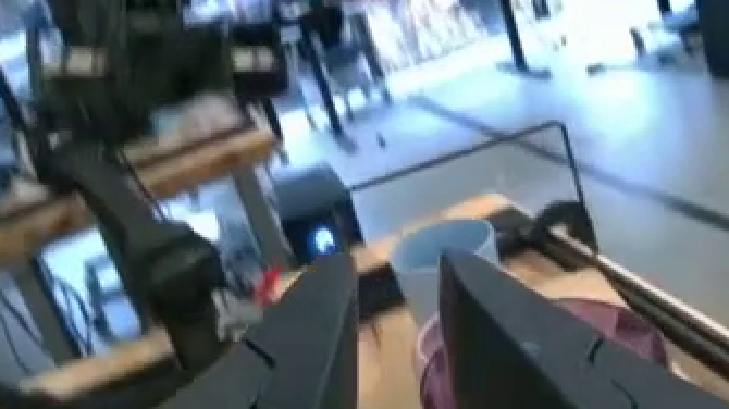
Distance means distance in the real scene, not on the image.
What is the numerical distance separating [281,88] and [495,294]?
48.9 centimetres

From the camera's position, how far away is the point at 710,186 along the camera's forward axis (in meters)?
2.751

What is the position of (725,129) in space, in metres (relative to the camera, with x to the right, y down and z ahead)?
(1.602, -0.336, 3.142)

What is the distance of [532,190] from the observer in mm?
3110

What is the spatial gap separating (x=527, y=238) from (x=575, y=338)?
2.344 ft

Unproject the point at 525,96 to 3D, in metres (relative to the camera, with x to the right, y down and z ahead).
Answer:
(0.981, -0.661, 4.306)

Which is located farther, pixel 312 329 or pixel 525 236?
pixel 525 236

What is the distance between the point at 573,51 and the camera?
452.0cm

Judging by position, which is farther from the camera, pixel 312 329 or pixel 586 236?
pixel 586 236

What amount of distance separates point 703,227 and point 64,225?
6.826 feet

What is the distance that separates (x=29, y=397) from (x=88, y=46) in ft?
1.264

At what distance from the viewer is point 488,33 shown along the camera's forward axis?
4511mm

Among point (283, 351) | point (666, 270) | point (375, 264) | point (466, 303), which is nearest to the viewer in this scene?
point (283, 351)

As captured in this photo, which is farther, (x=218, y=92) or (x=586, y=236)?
(x=586, y=236)

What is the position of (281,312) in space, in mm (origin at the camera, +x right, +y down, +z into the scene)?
(-9, 12, 81)

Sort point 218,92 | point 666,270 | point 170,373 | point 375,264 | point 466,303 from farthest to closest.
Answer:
point 666,270
point 375,264
point 170,373
point 218,92
point 466,303

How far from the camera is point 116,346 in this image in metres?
0.841

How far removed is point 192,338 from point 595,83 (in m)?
3.871

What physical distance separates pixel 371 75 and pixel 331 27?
1.295ft

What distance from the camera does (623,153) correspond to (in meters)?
3.227

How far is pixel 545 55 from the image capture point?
14.916ft

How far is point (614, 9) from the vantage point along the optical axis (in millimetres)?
4430

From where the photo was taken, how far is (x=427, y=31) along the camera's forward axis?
4.419 metres
